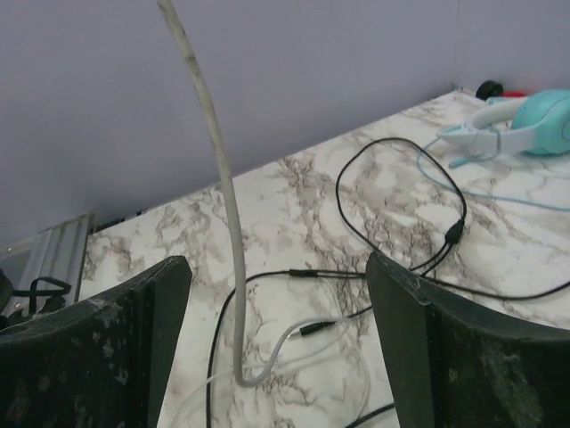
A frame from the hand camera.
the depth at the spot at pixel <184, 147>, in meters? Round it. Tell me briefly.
The camera is 0.60 metres from the spot at pixel <184, 147>.

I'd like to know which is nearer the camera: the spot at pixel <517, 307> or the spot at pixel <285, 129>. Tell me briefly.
The spot at pixel <517, 307>, it seems.

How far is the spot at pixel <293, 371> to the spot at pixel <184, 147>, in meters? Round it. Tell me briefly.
Somewhere around 0.42 metres.

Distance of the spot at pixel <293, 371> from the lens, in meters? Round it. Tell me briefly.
0.31 metres.

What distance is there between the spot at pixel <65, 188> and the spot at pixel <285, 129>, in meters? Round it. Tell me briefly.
Around 0.39 metres.

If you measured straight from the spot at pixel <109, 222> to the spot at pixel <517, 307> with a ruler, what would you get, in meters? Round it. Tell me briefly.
Estimated: 0.60 metres.

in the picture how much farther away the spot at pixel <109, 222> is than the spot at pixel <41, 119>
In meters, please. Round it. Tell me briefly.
About 0.10 metres further away.

